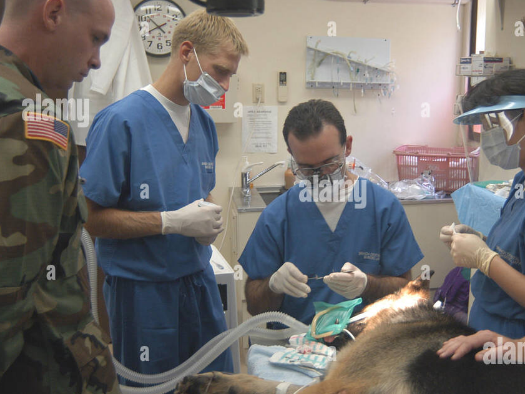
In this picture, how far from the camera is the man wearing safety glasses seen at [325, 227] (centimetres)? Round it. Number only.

221

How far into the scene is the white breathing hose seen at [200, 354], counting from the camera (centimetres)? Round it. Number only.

199

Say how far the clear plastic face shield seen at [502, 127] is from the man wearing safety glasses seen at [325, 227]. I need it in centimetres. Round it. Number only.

65

